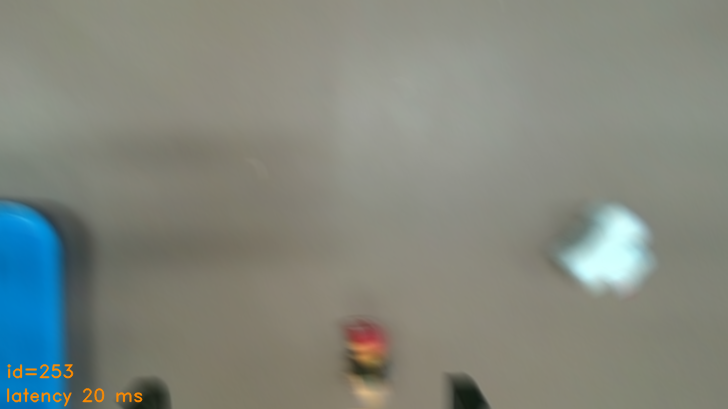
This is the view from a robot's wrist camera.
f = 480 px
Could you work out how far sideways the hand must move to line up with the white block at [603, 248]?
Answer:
28.3 centimeters right.
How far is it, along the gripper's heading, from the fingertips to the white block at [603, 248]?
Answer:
31.9 centimeters.
